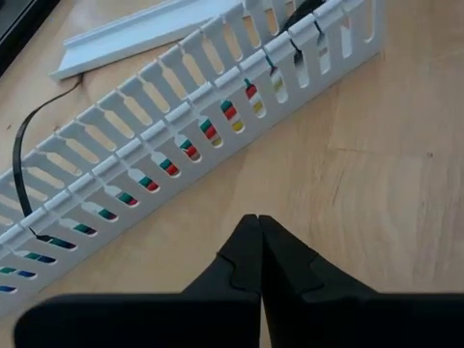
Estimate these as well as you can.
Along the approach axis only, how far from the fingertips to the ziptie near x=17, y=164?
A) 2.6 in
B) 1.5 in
A
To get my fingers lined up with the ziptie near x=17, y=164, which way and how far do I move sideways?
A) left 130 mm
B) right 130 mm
A
